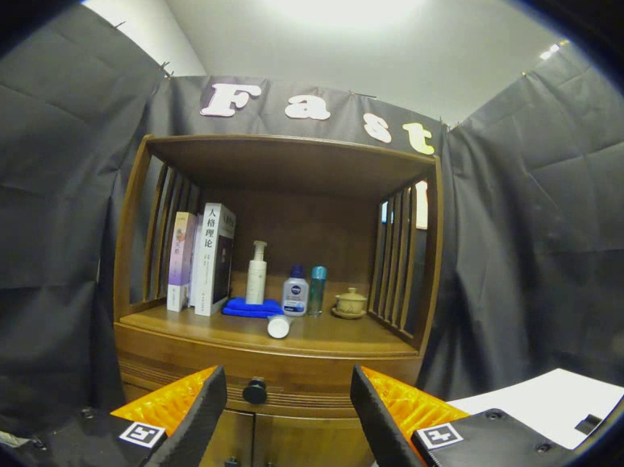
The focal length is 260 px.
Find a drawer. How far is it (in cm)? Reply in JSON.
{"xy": [266, 378], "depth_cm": 38.0}
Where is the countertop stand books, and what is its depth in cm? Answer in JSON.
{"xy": [201, 259], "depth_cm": 52.6}
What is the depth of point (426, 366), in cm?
104.3
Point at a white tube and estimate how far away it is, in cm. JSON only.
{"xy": [278, 328], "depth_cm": 43.6}
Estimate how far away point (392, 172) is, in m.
0.491
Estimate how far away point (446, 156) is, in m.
1.274
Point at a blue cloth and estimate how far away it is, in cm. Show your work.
Location: (251, 308)
Edges: (223, 306), (282, 310)
Span in pixels = √((282 - 223)² + (310 - 306)²) = 59 px
Physical span ≈ 13.3 cm
Depth = focal length × physical span / span in pixels = 260 × 13.3 / 59 = 58.6 cm
